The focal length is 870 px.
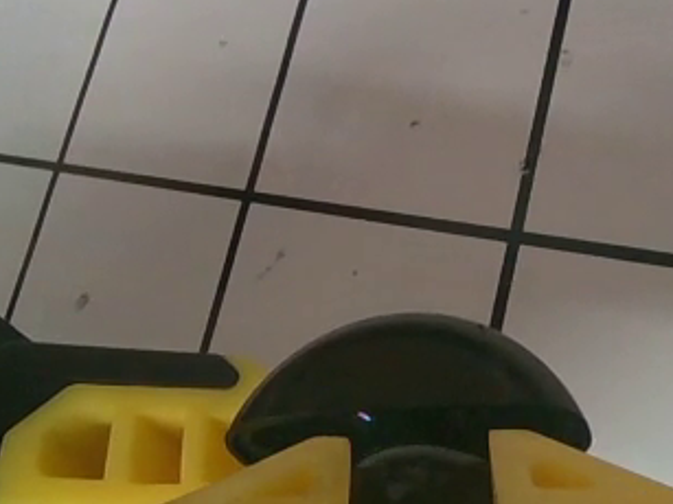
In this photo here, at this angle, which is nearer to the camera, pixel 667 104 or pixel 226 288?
pixel 667 104

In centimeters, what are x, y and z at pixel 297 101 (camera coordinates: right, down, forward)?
(-1.4, -5.3, 30.1)

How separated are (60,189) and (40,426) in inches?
9.29

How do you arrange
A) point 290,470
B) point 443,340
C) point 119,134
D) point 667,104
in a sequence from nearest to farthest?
point 290,470
point 443,340
point 667,104
point 119,134

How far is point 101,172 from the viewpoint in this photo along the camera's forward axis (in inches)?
13.52

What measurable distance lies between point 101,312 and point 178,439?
0.20 m

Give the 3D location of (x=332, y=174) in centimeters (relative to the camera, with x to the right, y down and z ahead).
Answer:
(-0.1, -2.6, 28.6)

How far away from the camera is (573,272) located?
23.7 cm

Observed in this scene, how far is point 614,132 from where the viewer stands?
0.24 m

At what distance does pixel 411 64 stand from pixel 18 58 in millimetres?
200

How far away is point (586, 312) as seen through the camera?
0.762 feet

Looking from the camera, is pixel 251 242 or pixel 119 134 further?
pixel 119 134

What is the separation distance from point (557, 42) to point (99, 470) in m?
0.18

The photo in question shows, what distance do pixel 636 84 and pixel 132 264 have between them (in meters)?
0.19

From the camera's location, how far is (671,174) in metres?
0.23

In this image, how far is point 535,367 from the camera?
0.354 feet

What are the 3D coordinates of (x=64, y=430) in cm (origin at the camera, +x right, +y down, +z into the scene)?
(-4.0, 2.6, 13.4)

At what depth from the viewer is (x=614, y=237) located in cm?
23.3

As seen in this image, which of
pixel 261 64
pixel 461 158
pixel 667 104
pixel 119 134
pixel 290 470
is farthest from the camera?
pixel 119 134

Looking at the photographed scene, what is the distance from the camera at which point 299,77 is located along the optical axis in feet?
0.99

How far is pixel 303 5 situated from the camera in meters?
0.31

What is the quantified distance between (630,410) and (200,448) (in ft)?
0.42

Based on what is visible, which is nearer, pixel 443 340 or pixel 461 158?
pixel 443 340
